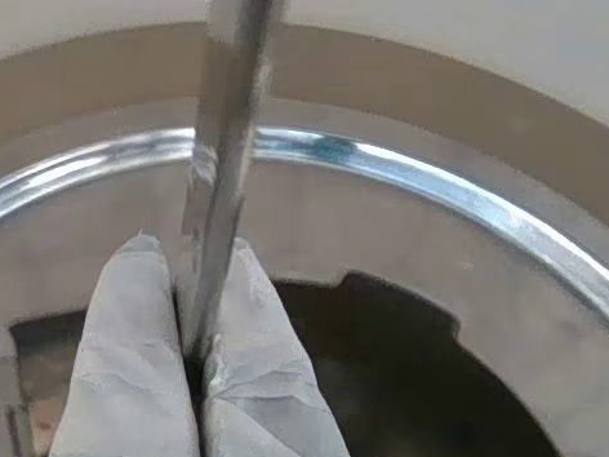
**does the spot at 288,146 sit further than 60 cm away from the lens
Write 1 for yes and 0 for no.**
0

**How far from the spot at 288,146 is the spot at 45,123 in centimetres? Number only.**
6.8

**Q: distance between the spot at 78,101 and the spot at 320,159 in centimetres? Number only.**
7.0

**Give me the range from the camera to the spot at 302,223. Give it in centimetres. Number only.**
23.1

**Tell me the distance from the camera to the spot at 78,101. Give it in centimetres. Number only.**
23.5

**Is it more than 40 cm from the camera to the spot at 320,159? Write 1 for yes and 0 for no.**
0

**Estimate the camera's range to the spot at 45,123. Give it in centimetres. Number only.**
22.8

